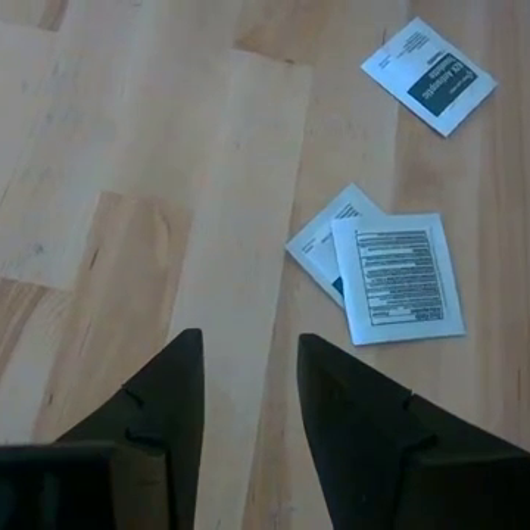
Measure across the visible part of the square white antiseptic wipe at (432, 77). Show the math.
Physical size ≈ 5.6 cm
Endpoints: (389, 41), (471, 110)
Size in pixels = √((471 − 389)² + (110 − 41)²) = 107 px
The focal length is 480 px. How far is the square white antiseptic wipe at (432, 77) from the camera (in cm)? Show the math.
Depth = focal length × physical size ÷ size in pixels = 480 × 5.6 ÷ 107 = 25.1 cm
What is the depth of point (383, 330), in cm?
20.5
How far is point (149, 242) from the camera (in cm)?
21.1
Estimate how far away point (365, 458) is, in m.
0.07
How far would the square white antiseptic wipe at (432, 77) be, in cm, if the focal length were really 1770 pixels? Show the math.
Depth = focal length × physical size ÷ size in pixels = 1770 × 5.6 ÷ 107 = 92.6 cm
